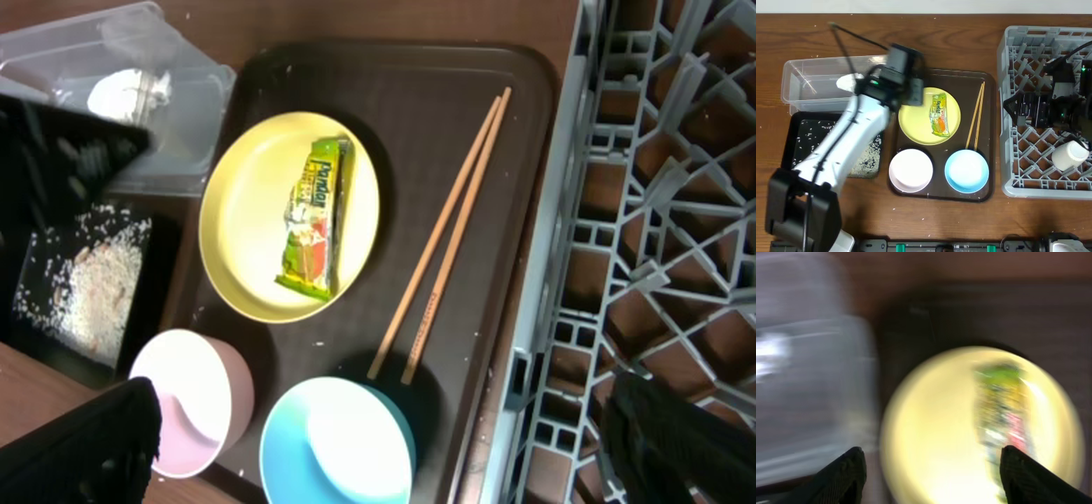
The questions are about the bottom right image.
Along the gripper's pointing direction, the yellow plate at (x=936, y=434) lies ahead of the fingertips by 11.1 cm.
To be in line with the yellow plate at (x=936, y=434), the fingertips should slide 0.7 cm right.
